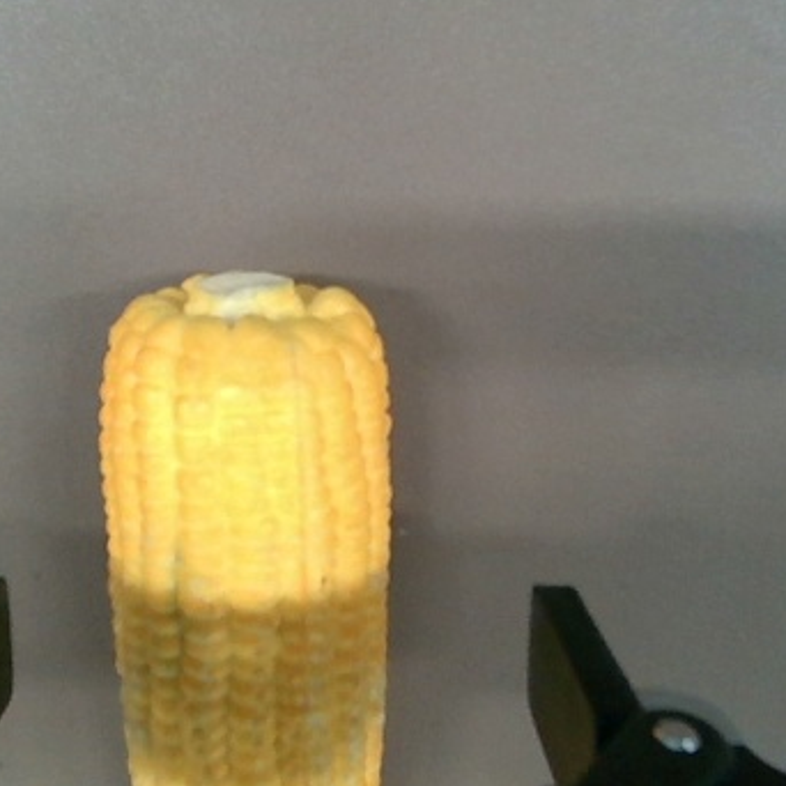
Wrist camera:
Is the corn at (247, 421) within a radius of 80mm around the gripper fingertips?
Yes

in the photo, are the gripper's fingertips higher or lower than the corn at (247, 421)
Lower

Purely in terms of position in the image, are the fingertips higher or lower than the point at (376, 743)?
Higher

